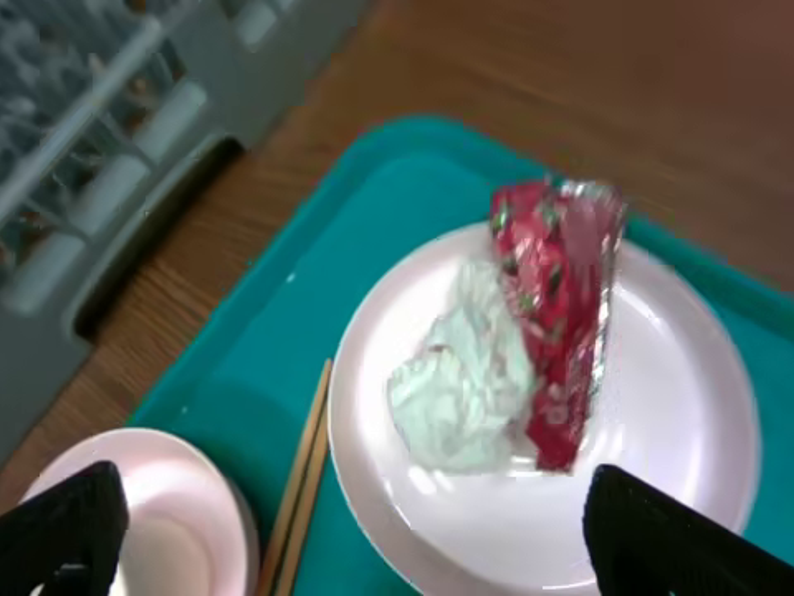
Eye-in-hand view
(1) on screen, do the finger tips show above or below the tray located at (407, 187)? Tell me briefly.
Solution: The finger tips appear below the tray located at (407, 187) in the picture.
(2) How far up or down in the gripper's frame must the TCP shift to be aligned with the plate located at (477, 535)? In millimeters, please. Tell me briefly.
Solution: It's 131 millimetres down.
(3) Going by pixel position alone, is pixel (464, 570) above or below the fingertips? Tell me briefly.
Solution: Pixel (464, 570) appears below the fingertips in the image.
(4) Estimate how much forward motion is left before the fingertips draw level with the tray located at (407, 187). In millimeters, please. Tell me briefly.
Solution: Close to 245 millimetres.
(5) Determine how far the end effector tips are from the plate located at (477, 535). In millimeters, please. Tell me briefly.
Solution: I estimate 177 millimetres.
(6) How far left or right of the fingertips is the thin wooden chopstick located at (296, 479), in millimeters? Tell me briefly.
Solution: 29 millimetres left, approximately.
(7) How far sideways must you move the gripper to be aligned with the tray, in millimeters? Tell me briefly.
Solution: Estimate: 31 millimetres right.
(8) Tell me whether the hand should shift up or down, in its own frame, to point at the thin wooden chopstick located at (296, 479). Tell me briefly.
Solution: You'd move down.
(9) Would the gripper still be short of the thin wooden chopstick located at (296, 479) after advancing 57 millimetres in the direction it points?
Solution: yes
